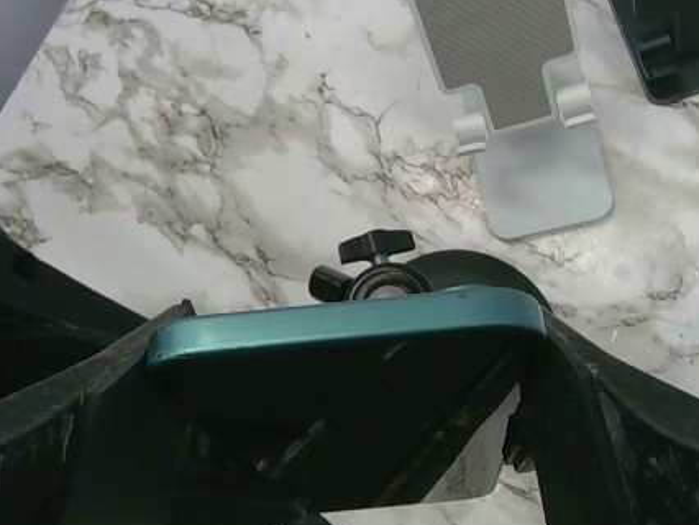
(1) Say the depth of the surface at (263, 68). Use millimeters. Roughly is fine. Reply in plain English.
Solution: In this image, the depth of the surface at (263, 68) is roughly 434 mm.
(2) Tell me how far it is between the surface at (18, 376) and the surface at (263, 68). Use millimeters. Roughly is fine. Reply in plain English.
Solution: The Euclidean distance from the surface at (18, 376) to the surface at (263, 68) measures 305 mm.
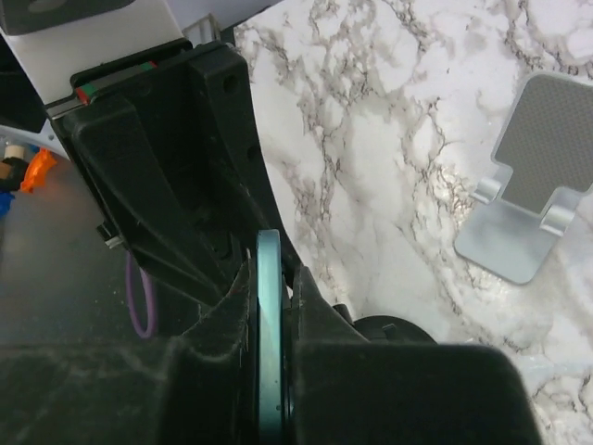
(3) Say the depth of the surface at (513, 57). Use millimeters. Roughly is fine. Reply in plain English.
Solution: In this image, the depth of the surface at (513, 57) is roughly 354 mm.
(4) Tell me how far it is between the surface at (41, 290) and the surface at (464, 104). Use millimeters. Roughly is fine. Reply in plain English.
Solution: The Euclidean distance from the surface at (41, 290) to the surface at (464, 104) measures 619 mm.
